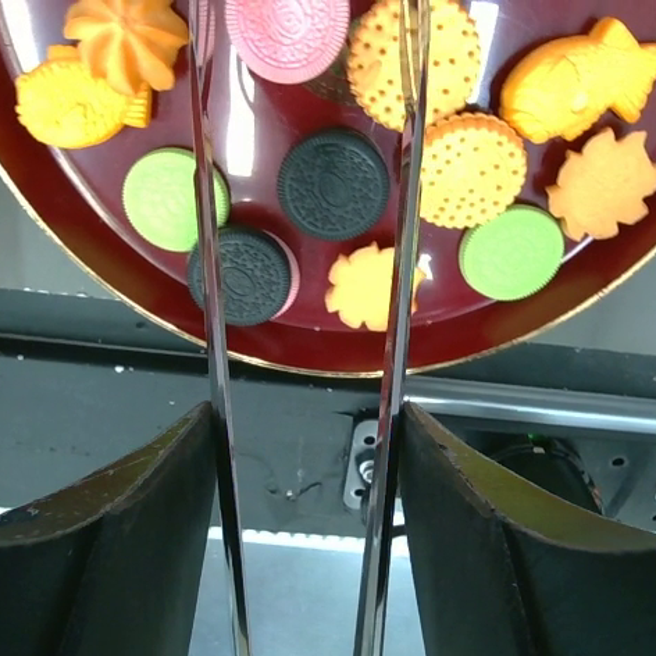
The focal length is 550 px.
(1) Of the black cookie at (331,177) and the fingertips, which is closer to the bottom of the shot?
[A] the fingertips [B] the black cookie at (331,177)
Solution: [A]
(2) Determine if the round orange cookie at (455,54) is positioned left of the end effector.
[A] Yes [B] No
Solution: [B]
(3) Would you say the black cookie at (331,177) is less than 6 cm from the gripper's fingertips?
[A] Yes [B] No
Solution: [B]
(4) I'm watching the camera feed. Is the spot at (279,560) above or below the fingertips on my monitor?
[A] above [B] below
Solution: [B]
